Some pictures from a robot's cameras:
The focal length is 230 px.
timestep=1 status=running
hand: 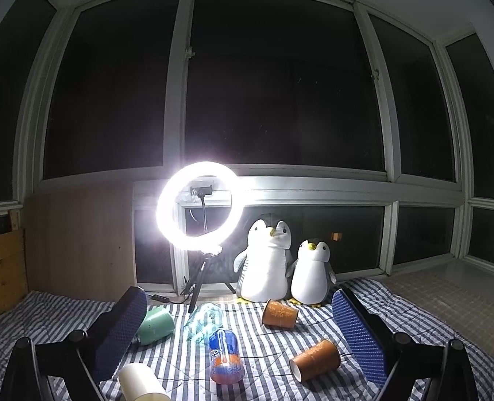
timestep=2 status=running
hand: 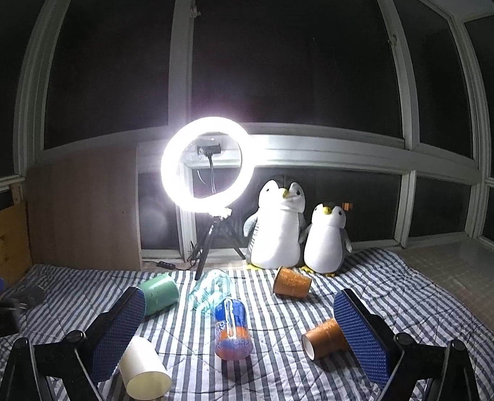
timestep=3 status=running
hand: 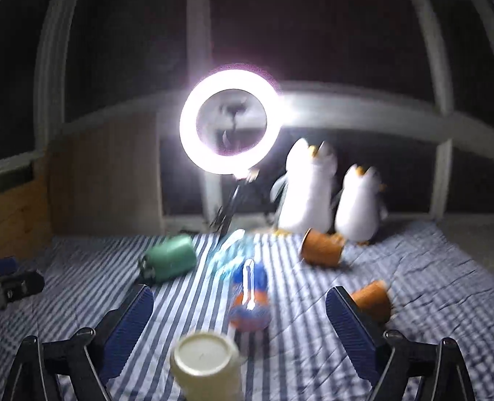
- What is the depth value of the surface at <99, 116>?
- about 64.3 centimeters
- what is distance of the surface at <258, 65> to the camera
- about 62.1 centimeters
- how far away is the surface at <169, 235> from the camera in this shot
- about 68.9 centimeters
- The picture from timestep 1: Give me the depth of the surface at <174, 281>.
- about 74.1 centimeters
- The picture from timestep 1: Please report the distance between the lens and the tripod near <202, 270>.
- about 66.9 centimeters
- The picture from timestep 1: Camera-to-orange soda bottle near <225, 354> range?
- about 34.4 centimeters
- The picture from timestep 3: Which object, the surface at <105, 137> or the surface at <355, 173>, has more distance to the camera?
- the surface at <105, 137>
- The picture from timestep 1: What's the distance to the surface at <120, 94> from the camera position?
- about 69.3 centimeters
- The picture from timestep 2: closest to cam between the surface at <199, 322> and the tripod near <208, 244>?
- the surface at <199, 322>
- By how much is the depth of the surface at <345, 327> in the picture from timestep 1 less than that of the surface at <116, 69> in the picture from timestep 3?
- 51.9 centimeters
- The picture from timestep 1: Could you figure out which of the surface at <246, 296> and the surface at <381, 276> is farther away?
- the surface at <381, 276>
